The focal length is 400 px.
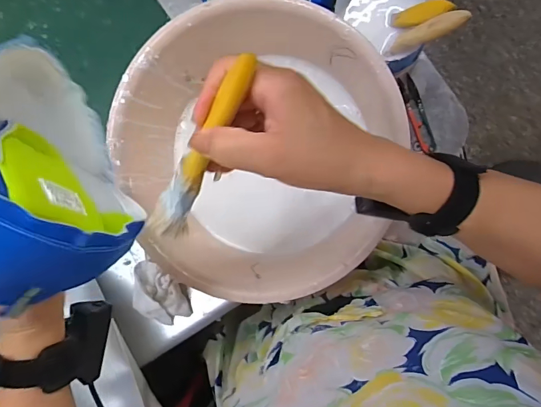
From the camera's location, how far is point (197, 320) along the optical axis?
1.832 feet

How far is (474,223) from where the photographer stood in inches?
10.49

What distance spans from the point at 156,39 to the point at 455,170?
0.328 m

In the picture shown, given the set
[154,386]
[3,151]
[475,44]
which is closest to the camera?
[3,151]

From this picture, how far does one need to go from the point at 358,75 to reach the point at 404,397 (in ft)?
1.048

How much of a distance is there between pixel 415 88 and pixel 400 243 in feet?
0.655

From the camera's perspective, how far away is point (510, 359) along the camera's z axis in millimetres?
253

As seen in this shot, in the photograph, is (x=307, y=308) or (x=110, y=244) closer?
(x=110, y=244)

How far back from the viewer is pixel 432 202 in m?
0.263

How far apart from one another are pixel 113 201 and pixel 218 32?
20.9cm

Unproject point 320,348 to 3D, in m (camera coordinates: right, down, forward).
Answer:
(0.043, 0.121, 0.329)

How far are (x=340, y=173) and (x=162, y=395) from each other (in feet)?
1.548

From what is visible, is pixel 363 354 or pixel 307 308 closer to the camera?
pixel 363 354

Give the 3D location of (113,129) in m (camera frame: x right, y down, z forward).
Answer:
(-0.166, -0.079, 0.441)

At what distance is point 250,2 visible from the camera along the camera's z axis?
0.404m

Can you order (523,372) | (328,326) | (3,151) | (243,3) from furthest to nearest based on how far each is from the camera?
(243,3), (328,326), (3,151), (523,372)

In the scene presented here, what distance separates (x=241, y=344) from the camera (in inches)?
23.58

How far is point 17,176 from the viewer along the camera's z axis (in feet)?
0.891

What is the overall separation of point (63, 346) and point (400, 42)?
430mm

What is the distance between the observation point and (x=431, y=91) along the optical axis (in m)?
0.490

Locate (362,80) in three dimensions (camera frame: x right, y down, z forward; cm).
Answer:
(10.1, -13.3, 42.1)

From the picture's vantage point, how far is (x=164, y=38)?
1.393 ft

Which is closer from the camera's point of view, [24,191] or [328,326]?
[24,191]
